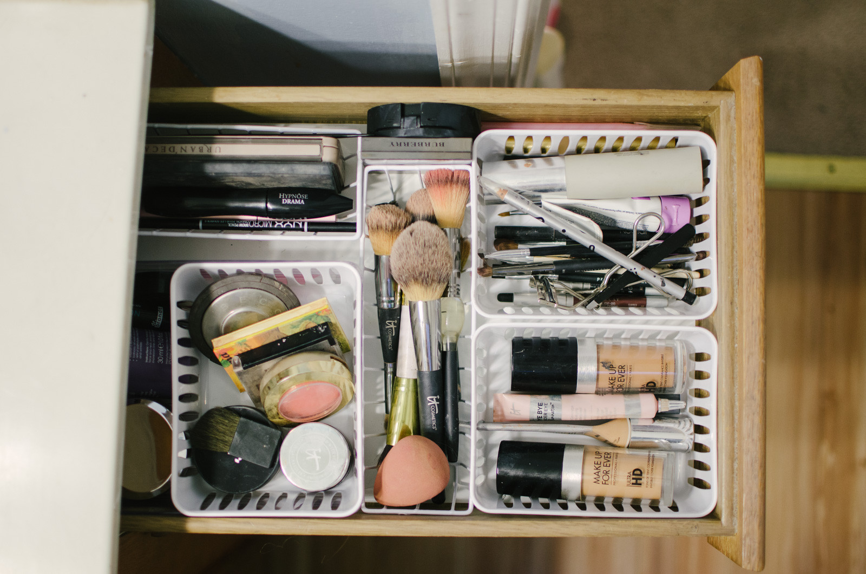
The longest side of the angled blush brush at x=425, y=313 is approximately 6 inches.
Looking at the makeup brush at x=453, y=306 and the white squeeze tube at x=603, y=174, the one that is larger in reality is the makeup brush.
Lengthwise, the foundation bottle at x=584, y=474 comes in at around 5 inches.
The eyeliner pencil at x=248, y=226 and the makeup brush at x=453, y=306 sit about 6 inches from each other.
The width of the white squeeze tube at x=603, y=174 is 1 inch.
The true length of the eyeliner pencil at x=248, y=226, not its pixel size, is 6 inches.
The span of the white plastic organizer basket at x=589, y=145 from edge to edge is 5 inches.
